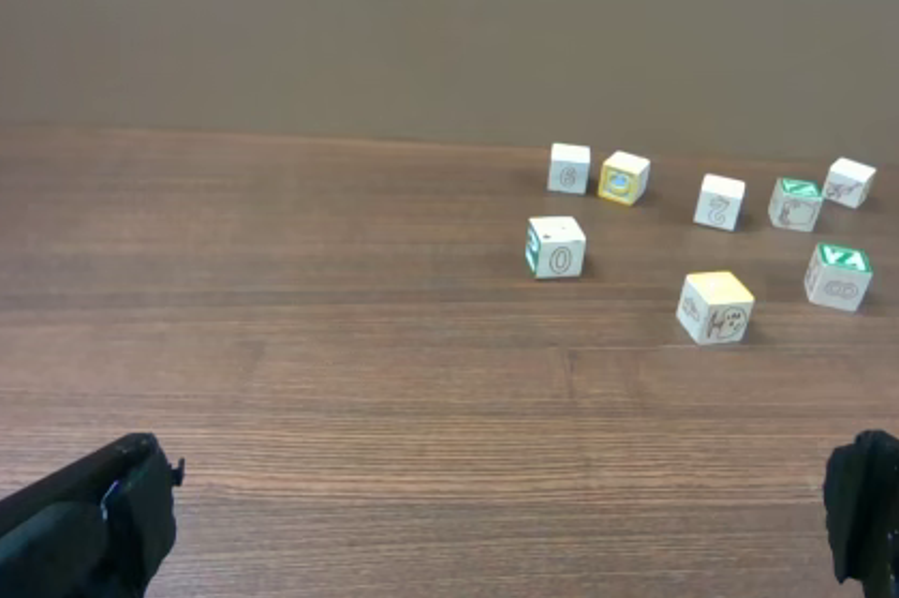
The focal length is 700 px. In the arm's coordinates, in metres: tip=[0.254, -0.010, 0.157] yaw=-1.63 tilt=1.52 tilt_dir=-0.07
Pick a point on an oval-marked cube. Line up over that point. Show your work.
Oval-marked cube: pixel (715, 307)
Spot straight below the gripper: below the image
Error right in the image ≈ 0.130 m
Error up in the image ≈ 0.253 m
Image right, in the arm's axes = (cos(yaw), sin(yaw)) = (cos(-1.63), sin(-1.63)) = (-0.059, -0.998)
Image up, in the arm's axes = (-sin(yaw), cos(yaw)) = (0.998, -0.059)
Move = error right × image right + error up × image up = 0.130 × (-0.059, -0.998) + 0.253 × (0.998, -0.059) = (0.245, -0.145) m
New position = tip + move = (0.254, -0.010) + (0.245, -0.145) = (0.499, -0.155) m
Distance to move = √(0.245² + (-0.145)²) = 0.285 m
Lined up to begin with (within 0.02 m)? 0.285 ≥ 0.02, so no
